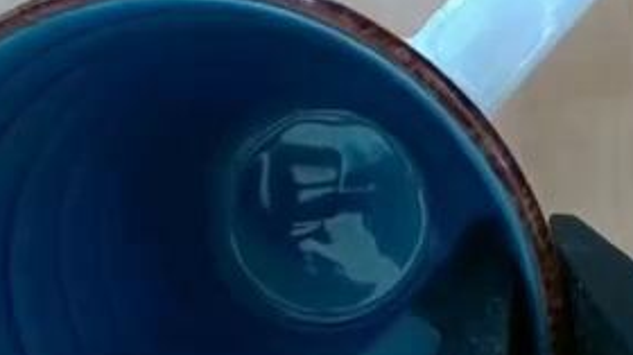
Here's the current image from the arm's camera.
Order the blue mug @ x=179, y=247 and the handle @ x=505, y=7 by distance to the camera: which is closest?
The nearer one is the handle.
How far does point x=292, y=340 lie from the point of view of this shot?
Approximately 158 mm.
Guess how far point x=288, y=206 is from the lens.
About 163 mm.
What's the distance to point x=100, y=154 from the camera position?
133 mm or so.
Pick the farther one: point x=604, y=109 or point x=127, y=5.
Point x=604, y=109 is the farther one.
